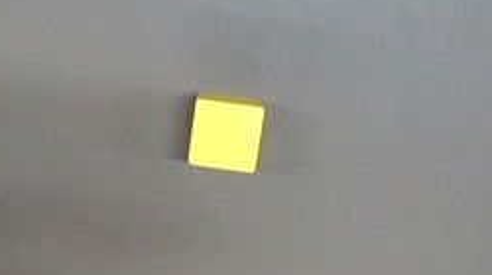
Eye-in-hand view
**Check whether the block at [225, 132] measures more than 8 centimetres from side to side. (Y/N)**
N

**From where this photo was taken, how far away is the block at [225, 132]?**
549 millimetres

